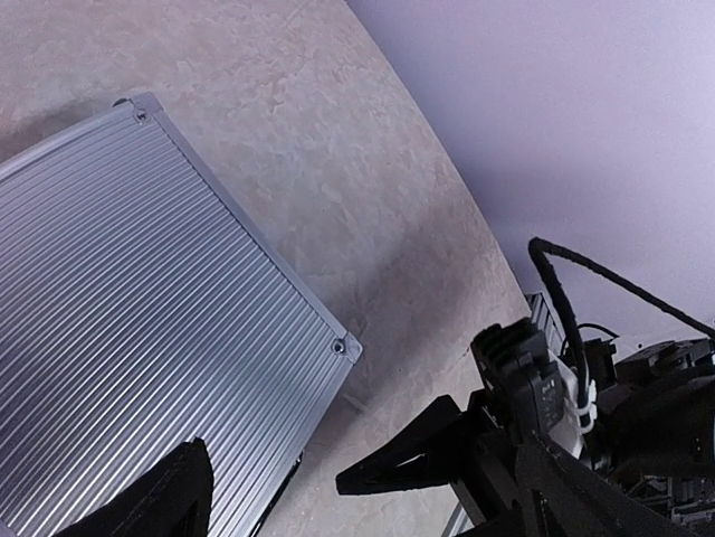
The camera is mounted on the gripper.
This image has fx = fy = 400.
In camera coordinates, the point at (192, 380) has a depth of 17 centimetres.
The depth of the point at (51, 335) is 13 centimetres.
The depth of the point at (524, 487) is 9 centimetres.
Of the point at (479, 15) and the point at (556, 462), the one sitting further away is the point at (479, 15).
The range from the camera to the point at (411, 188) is 49 centimetres.
